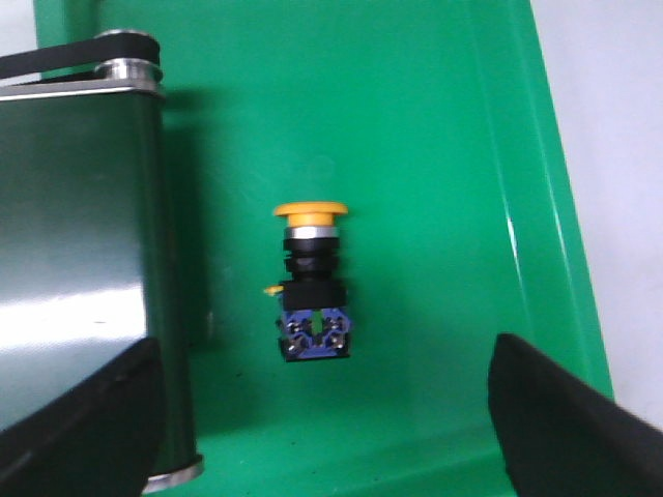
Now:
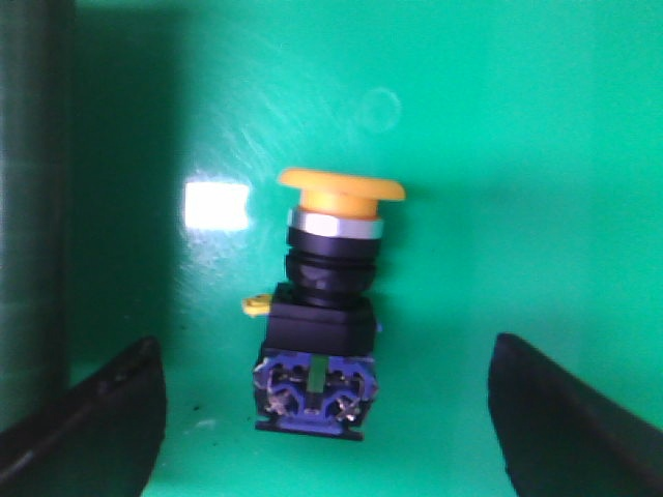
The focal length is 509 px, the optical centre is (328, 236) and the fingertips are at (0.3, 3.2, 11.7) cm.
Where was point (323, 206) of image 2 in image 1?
[303, 222]
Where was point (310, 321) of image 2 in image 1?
[307, 290]
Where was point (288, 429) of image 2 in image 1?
[305, 358]
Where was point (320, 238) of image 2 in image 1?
[305, 240]
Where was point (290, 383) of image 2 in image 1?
[302, 331]
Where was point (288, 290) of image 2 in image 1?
[288, 280]
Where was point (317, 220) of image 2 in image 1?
[301, 230]
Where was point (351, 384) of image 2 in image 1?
[337, 324]
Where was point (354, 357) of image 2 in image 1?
[336, 307]
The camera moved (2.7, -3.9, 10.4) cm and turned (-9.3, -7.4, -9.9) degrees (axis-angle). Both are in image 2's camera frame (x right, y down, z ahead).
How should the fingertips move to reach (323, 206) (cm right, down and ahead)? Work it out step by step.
In image 1: (303, 222)
Lens distortion: small
With the camera's turn undone = (303, 222) rotated by (9.3, 7.4, 9.9) degrees = (379, 140)
Disparity in y = 140 - 206 = -66 px
Pixels from centre = 140 - 236 = -96 px
Depth = (focal length * move down - pixels from centre * move ahead) / disparity = (509 * (-3.9) - (-96) * 10.4) / (-66) = (-1985.1 - (-998.4)) / (-66) = -986.7 / (-66) = 15.0 cm
Right of the camera = (x - centre x) * depth / focal length = (323 - 328) * 15.0 / 509 = -0.1 cm
Down from the camera = (y - centre y) * depth / focal length = (206 - 236) * 15.0 / 509 = -0.9 cm
Offset = (right, down, depth) - fingertips = (-0.1, -0.9, 15.0) - (0.3, 3.2, 11.7) = (-0.4, -4.1, 3.3) cm
Between the fingers? no
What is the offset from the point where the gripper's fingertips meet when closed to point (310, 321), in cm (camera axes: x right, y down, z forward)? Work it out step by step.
In image 1: (307, 290)
Lens distortion: small
With the camera's turn undone = (307, 290) rotated by (9.3, 7.4, 9.9) degrees = (371, 209)
Disparity in y = 209 - 321 = -112 px
Pixels from centre = 209 - 236 = -27 px
Depth = (focal length * move down - pixels from centre * move ahead) / disparity = (509 * (-3.9) - (-27) * 10.4) / (-112) = (-1985.1 - (-280.8)) / (-112) = -1704.3 / (-112) = 15.2 cm
Right of the camera = (x - centre x) * depth / focal length = (310 - 328) * 15.2 / 509 = -0.5 cm
Down from the camera = (y - centre y) * depth / focal length = (321 - 236) * 15.2 / 509 = 2.5 cm
Offset = (right, down, depth) - fingertips = (-0.5, 2.5, 15.2) - (0.3, 3.2, 11.7) = (-0.8, -0.7, 3.5) cm
Between the fingers? no
